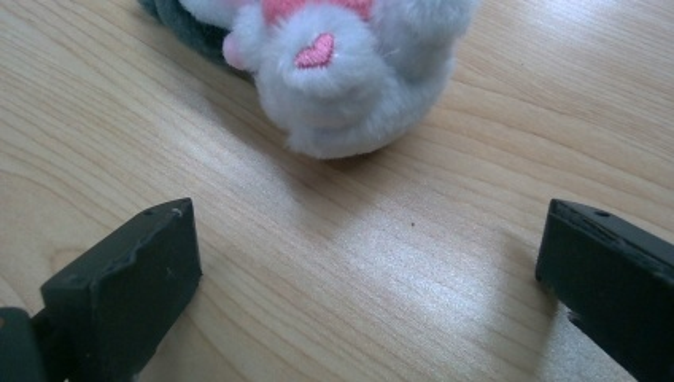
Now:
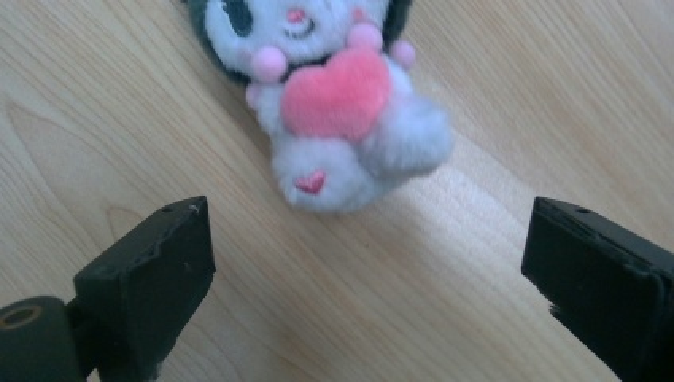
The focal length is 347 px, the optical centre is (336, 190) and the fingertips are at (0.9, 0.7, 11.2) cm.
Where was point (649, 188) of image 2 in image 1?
out of view
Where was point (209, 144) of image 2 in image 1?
[187, 152]
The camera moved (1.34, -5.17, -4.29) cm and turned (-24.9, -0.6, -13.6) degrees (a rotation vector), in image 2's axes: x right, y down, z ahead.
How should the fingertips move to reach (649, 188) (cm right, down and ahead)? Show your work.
In image 1: out of view, so can't triangulate
Depth by eye ≈ 14.8 cm
Right of the camera ≈ 13.5 cm
Down from the camera ≈ -0.1 cm
From the fingertips = (right, down, depth) − fingertips = (13.5, -0.1, 14.8) − (0.9, 0.7, 11.2) = (12.6, -0.8, 3.6) cm
Between the fingers? no
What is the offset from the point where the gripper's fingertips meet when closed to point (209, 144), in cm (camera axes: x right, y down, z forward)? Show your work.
In image 1: (187, 152)
Lens distortion: small
Corrected for the turn = (187, 152) rotated by (24.9, 0.6, 13.6) degrees = (199, -61)
Shift in y = -61 − 144 = -205 px
Pixels from centre = -61 − 190 = -251 px
Depth = (focal length × move down − pixels from centre × move ahead) / shift = (347 × (-5.17) − (-251) × (-4.29)) / (-205) = (-1793.99 − 1076.79) / (-205) = -2870.78 / (-205) = 14.0 cm
Right of the camera = (x − centre x) × depth / focal length = (209 − 336) × 14.0 / 347 = -5.1 cm
Down from the camera = (y − centre y) × depth / focal length = (144 − 190) × 14.0 / 347 = -1.9 cm
From the fingertips = (right, down, depth) − fingertips = (-5.1, -1.9, 14.0) − (0.9, 0.7, 11.2) = (-6.0, -2.6, 2.8) cm
Between the fingers? no
